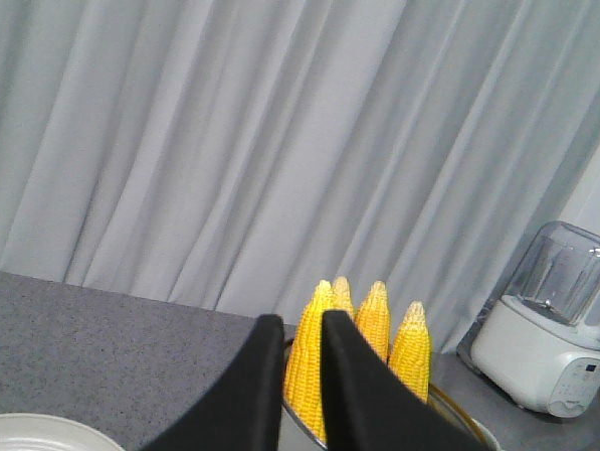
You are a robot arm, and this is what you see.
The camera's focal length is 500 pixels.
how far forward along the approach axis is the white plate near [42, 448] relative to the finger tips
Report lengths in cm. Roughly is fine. The white plate near [42, 448]: 24 cm.
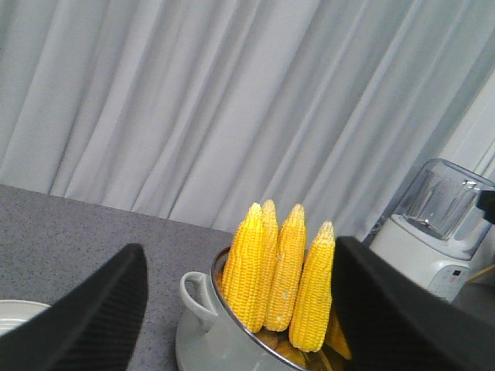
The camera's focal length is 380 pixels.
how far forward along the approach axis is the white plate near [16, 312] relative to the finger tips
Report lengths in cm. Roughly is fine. The white plate near [16, 312]: 25 cm.
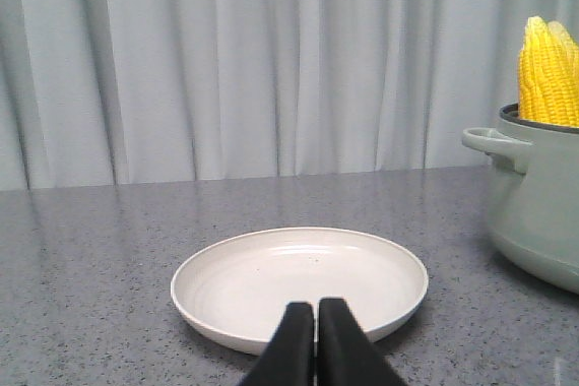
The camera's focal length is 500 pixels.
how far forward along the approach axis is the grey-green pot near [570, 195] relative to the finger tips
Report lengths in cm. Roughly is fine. The grey-green pot near [570, 195]: 24 cm.
